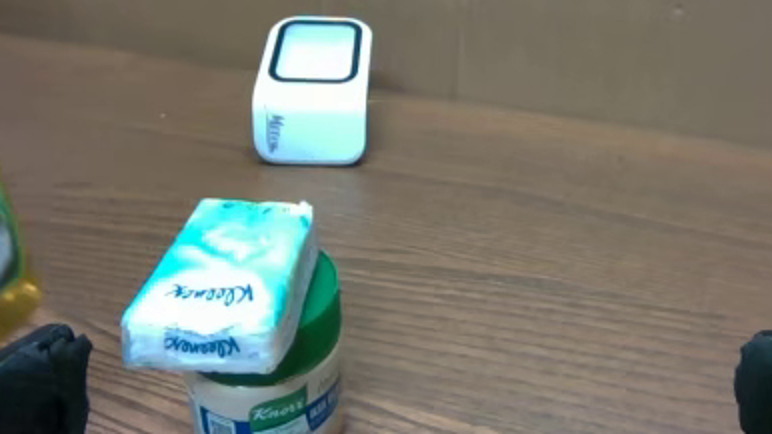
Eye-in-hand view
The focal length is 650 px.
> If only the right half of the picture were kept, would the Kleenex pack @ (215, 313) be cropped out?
Yes.
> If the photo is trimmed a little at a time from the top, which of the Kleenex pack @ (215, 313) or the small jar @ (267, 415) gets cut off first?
The Kleenex pack.
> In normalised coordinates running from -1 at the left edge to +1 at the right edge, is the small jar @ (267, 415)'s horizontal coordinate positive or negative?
Negative.
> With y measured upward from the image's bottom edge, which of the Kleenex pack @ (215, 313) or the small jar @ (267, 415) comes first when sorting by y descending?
The Kleenex pack.
